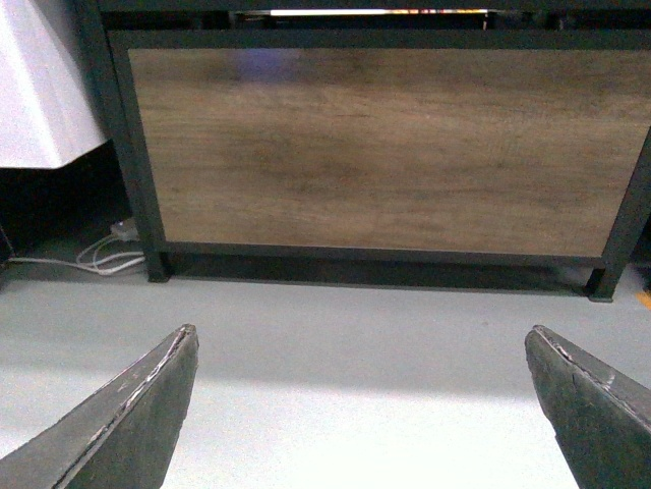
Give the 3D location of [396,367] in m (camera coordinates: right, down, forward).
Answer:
(0.136, 0.223, 0.766)

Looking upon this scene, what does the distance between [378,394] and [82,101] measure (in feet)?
2.653

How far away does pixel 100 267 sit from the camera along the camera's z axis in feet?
3.488

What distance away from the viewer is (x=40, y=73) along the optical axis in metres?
0.708

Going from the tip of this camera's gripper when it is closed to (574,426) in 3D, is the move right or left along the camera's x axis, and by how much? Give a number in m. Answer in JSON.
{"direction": "right", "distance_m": 0.044}

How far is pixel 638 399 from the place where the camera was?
0.072 metres

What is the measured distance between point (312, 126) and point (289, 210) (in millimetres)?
184

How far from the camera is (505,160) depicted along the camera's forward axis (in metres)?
0.773

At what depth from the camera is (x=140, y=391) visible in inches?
2.93

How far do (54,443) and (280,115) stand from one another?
0.751 meters

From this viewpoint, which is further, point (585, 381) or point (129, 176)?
point (129, 176)

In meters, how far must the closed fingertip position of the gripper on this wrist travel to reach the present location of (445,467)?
0.602

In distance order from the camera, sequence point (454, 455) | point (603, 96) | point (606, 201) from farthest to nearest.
point (606, 201) > point (603, 96) > point (454, 455)

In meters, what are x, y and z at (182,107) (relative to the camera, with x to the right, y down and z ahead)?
(-0.269, -0.268, 0.763)

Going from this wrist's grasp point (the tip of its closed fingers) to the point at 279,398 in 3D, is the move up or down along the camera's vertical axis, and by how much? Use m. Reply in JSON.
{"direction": "down", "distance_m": 0.239}

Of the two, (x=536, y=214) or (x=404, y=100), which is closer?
(x=404, y=100)

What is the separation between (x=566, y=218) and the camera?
32.57 inches

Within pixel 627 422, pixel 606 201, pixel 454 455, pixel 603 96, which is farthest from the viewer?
pixel 606 201

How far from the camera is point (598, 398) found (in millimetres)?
76

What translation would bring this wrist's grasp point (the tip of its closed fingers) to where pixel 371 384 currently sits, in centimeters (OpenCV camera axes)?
(7.8, 22.2, 63.2)

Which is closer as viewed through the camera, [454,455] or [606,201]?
[454,455]

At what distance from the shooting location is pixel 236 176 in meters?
0.829

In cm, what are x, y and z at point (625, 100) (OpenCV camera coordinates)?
(52.9, -26.2, 70.6)

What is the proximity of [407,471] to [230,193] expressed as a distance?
605mm

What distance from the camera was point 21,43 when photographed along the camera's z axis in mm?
668

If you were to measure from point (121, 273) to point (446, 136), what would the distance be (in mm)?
842

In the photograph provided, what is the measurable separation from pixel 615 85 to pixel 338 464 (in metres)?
0.782
